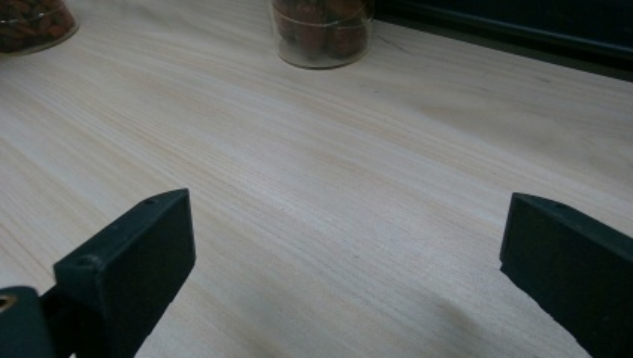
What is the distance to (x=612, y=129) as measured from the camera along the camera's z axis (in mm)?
156

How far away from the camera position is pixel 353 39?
0.198 meters

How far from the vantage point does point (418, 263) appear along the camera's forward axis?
119 mm

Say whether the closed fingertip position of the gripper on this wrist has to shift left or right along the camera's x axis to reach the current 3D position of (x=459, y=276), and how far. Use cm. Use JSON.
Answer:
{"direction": "right", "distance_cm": 4.2}

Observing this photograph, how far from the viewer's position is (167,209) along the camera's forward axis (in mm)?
73

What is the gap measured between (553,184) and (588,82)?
0.285 feet

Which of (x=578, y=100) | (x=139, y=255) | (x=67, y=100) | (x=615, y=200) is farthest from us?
(x=67, y=100)

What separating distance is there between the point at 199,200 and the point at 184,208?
0.068 m

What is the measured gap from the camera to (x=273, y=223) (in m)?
0.134

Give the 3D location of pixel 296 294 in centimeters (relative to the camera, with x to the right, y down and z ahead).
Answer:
(-0.7, 4.1, 11.4)

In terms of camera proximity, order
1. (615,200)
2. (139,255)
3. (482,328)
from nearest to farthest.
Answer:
(139,255) → (482,328) → (615,200)

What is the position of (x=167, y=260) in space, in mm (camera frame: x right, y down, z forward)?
(-33, 18, 72)

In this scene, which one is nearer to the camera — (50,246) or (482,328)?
(482,328)

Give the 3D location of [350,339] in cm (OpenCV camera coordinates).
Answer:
(1.1, 5.2, 10.4)

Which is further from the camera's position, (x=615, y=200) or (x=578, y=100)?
(x=578, y=100)

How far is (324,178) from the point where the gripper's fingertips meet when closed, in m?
0.037

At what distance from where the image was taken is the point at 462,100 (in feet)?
0.579

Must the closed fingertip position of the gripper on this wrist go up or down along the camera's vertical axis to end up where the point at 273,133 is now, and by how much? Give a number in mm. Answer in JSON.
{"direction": "up", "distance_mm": 30}

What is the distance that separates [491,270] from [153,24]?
0.290m

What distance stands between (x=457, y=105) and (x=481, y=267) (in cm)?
9.4

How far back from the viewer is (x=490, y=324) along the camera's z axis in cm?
10.5

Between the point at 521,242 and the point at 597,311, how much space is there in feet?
0.068

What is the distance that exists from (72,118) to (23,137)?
0.084 ft

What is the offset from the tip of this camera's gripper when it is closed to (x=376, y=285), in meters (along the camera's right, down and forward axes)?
(0.013, 0.032, 0.003)

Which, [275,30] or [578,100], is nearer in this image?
[578,100]

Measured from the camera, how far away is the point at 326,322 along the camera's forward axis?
10.8 cm

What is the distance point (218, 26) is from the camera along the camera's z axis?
252mm
